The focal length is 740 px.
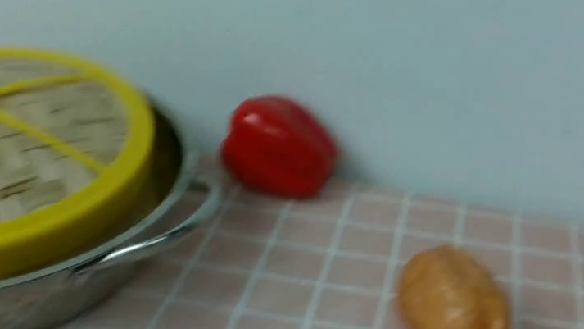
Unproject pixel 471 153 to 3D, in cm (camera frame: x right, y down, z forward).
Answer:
(15.1, -0.9, 61.5)

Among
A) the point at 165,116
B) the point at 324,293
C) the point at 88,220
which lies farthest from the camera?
the point at 165,116

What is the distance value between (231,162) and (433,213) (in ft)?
0.567

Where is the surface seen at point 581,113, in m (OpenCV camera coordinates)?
(0.229, -0.041, 0.569)

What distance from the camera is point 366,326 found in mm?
500

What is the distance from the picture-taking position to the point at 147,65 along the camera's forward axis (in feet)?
2.187

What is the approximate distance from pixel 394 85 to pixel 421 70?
2.7 cm

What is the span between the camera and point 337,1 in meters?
0.584

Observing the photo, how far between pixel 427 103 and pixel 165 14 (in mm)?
227

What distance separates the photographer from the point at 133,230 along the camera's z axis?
46.3cm

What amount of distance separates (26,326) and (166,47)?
275mm

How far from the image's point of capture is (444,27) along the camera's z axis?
22.35 inches

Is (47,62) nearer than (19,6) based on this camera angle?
Yes

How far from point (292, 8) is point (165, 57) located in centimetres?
12.7

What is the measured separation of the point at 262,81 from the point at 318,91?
0.160 feet

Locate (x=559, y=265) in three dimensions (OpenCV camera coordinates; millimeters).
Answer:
(208, 79, 560)

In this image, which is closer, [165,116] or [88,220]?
[88,220]

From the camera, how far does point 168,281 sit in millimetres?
534

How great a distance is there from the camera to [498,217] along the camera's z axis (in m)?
0.613

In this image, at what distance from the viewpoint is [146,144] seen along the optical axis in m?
0.519

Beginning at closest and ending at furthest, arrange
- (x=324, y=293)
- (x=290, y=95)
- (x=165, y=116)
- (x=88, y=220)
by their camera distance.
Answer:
(x=88, y=220), (x=324, y=293), (x=165, y=116), (x=290, y=95)

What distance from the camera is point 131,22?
650 millimetres
